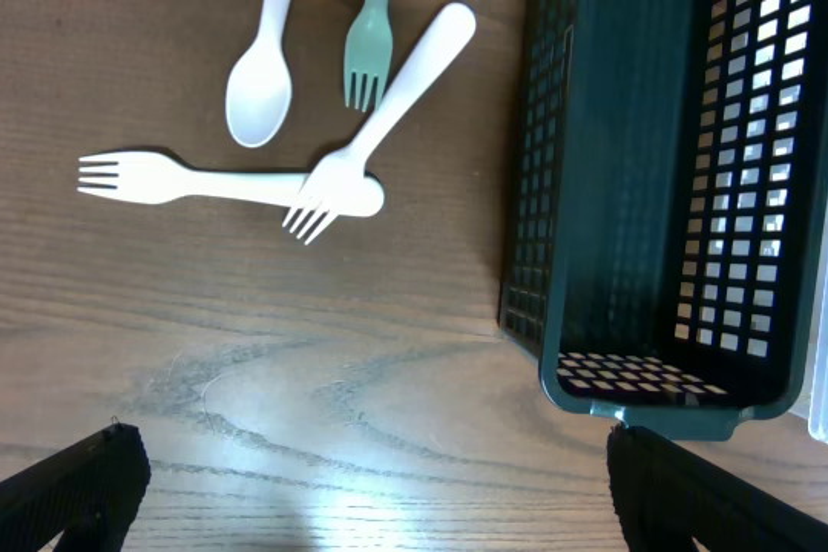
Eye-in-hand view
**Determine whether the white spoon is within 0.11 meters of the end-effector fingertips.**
no

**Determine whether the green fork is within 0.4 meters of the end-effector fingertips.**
yes

